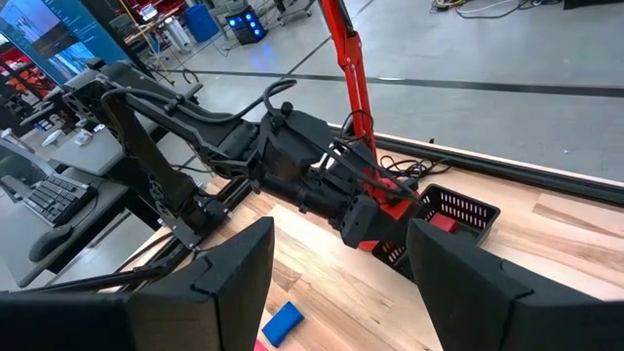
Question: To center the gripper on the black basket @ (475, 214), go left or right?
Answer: Right, as far as I can tell.

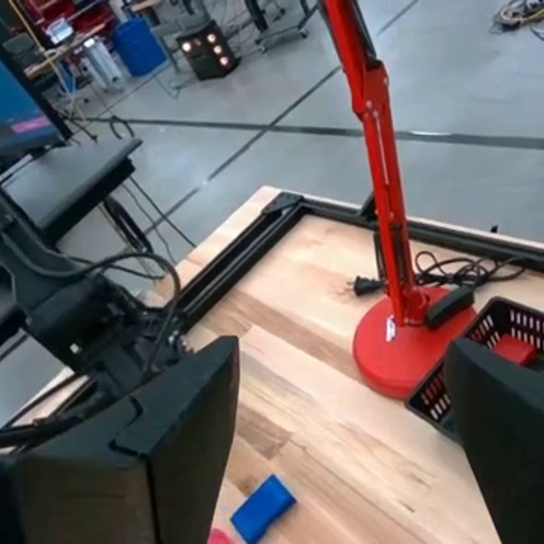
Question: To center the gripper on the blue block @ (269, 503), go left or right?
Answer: Left, as far as I can tell.

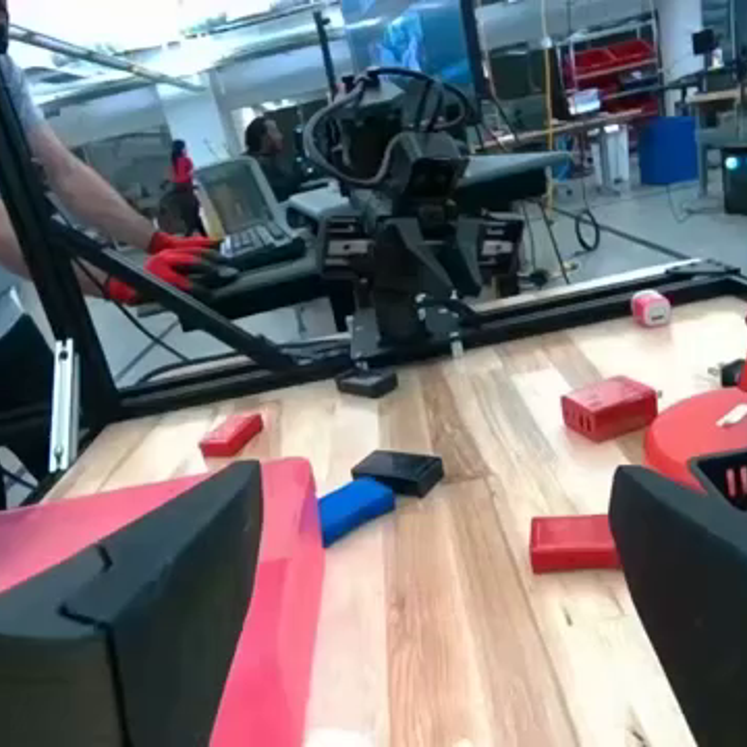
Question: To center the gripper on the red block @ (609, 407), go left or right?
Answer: Right, as far as I can tell.

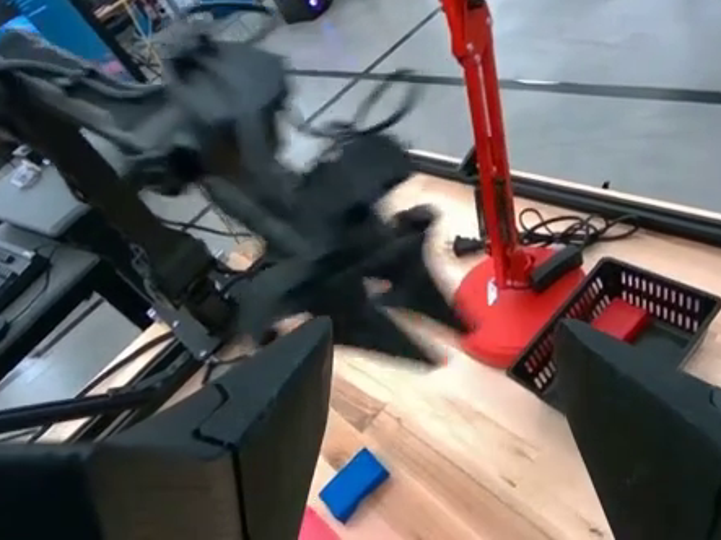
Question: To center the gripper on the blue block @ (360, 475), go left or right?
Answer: Left, as far as I can tell.

